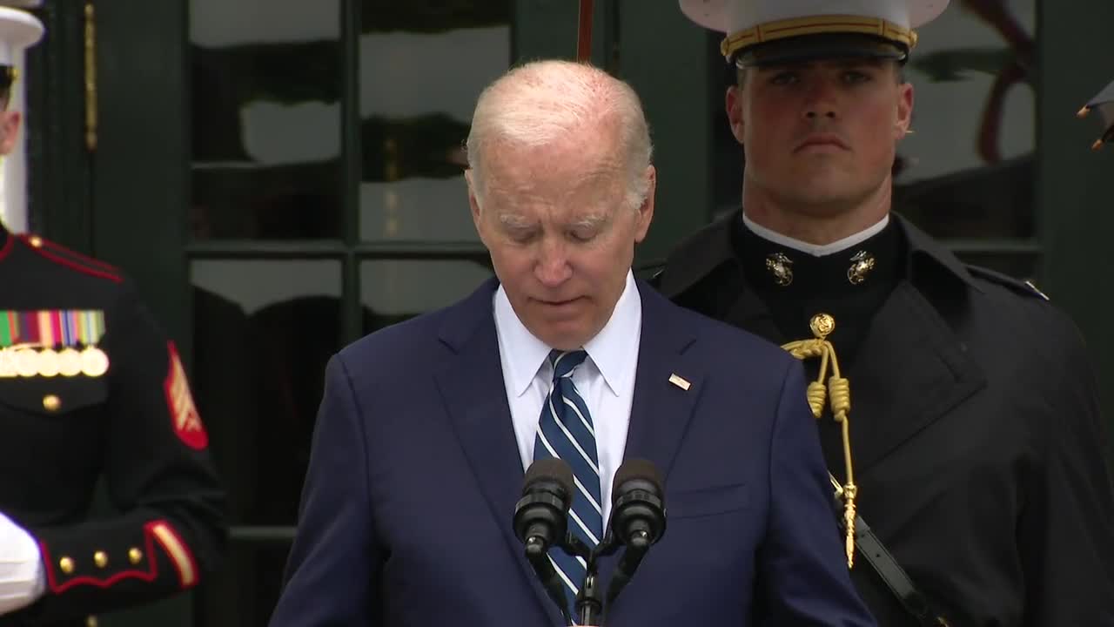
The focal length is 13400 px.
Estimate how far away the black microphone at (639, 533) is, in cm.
1275.3
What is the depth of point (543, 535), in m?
12.758
